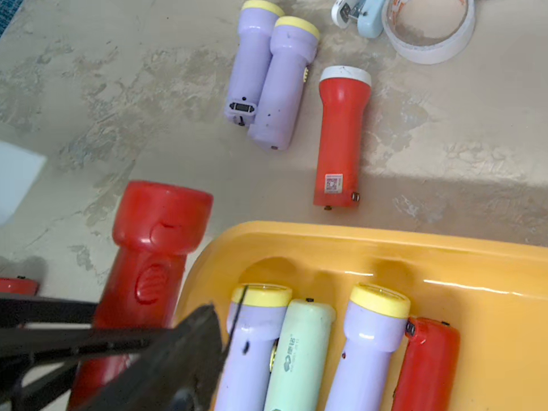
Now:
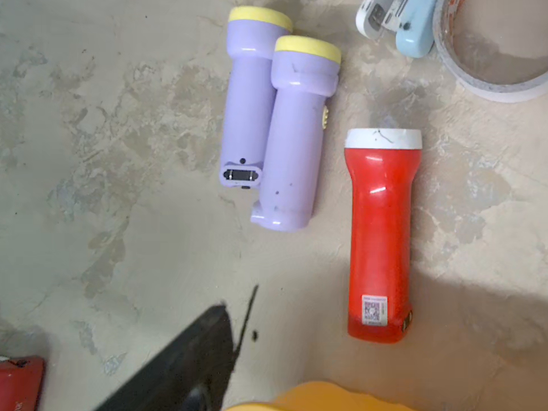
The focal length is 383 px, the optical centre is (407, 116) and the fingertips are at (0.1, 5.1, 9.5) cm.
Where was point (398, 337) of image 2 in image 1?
[349, 204]
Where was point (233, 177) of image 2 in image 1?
[236, 108]
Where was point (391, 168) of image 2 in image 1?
[351, 91]
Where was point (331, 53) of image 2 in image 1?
[314, 30]
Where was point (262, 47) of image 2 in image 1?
[264, 26]
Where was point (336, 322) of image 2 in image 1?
[303, 204]
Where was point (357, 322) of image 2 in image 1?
[321, 193]
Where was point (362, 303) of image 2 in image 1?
[325, 180]
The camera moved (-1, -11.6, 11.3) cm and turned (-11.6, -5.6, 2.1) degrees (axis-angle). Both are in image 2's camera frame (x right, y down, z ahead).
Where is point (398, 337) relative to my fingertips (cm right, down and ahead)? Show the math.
Match in image 1: (349, 204)
Lens distortion: small
Without the rotation = (349, 204) rotated by (11.6, 5.6, -2.1) degrees = (390, 126)
Shift in y = 126 − 337 = -211 px
Pixels from centre = 126 − 116 = 10 px
Depth = (focal length × move down − pixels from centre × move ahead) ÷ shift = (383 × (-11.6) − 10 × 11.3) ÷ (-211) = (-4442.8 − 113) ÷ (-211) = -4555.8 ÷ (-211) = 21.6 cm
Right of the camera ≈ -0.5 cm
Down from the camera ≈ 11.6 cm
From the fingertips = (right, down, depth) − fingertips = (-0.5, 11.6, 21.6) − (0.1, 5.1, 9.5) = (-0.6, 6.5, 12.1) cm
Would the fingertips close on that exact spot? no
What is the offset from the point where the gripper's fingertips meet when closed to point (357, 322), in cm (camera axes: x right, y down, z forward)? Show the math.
Match in image 1: (321, 193)
Lens distortion: small
Without the rotation = (321, 193) rotated by (11.6, 5.6, -2.1) degrees = (362, 116)
Shift in y = 116 − 322 = -206 px
Pixels from centre = 116 − 116 = 0 px
Depth = (focal length × move down − pixels from centre × move ahead) ÷ shift = (383 × (-11.6) − 0 × 11.3) ÷ (-206) = (-4442.8 − 0) ÷ (-206) = -4442.8 ÷ (-206) = 21.6 cm
Right of the camera ≈ -2.8 cm
Down from the camera ≈ 10.8 cm
From the fingertips = (right, down, depth) − fingertips = (-2.8, 10.8, 21.6) − (0.1, 5.1, 9.5) = (-2.9, 5.7, 12.1) cm
Would the fingertips close on that exact spot? no
